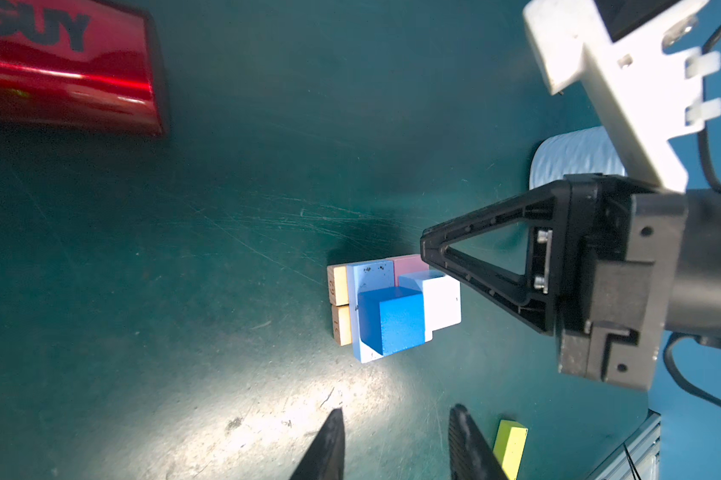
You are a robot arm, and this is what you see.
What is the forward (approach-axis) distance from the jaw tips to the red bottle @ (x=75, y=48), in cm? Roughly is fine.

Around 6 centimetres forward.

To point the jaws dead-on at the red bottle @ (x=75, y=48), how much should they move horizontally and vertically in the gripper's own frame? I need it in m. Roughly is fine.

Shift 0.11 metres left and 0.10 metres up.

